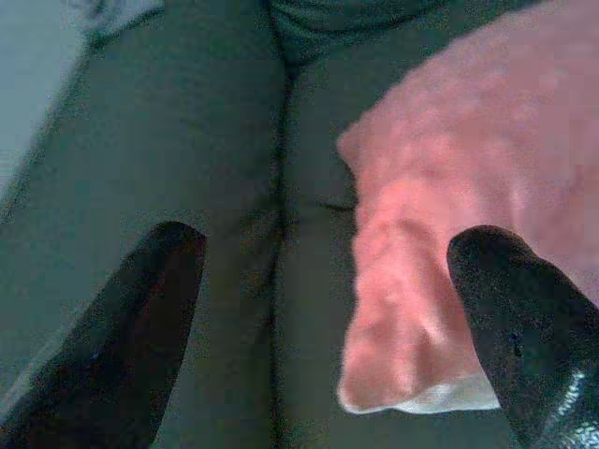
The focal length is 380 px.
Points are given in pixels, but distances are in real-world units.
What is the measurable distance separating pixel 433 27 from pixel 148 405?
421 millimetres

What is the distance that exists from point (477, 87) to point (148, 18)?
1.105 feet

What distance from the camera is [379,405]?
0.128m

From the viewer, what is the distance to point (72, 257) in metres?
0.219

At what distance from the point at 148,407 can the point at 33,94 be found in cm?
31.3

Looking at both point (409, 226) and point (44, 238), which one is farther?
point (44, 238)

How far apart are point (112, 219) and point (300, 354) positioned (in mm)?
143

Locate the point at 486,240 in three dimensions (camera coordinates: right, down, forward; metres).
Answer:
(0.043, 0.004, 0.089)

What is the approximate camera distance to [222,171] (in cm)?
28.4

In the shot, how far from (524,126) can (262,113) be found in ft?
0.836

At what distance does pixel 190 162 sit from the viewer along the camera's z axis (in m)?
0.272

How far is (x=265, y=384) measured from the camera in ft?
0.726

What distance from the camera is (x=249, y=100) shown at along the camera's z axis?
13.60 inches

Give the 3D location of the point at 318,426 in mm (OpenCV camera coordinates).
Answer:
(8, 110, 206)

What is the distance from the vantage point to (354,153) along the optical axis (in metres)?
0.263

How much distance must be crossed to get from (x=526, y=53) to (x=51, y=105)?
12.95 inches

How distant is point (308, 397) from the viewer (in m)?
0.217

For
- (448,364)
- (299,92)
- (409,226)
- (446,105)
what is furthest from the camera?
(299,92)

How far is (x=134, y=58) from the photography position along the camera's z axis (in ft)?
1.097

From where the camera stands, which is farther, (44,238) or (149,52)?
(149,52)

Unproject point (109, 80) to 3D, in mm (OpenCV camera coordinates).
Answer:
(-167, -123, 322)

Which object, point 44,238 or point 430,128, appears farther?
point 44,238

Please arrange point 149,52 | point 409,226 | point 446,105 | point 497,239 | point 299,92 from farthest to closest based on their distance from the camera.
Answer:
point 299,92
point 149,52
point 446,105
point 409,226
point 497,239
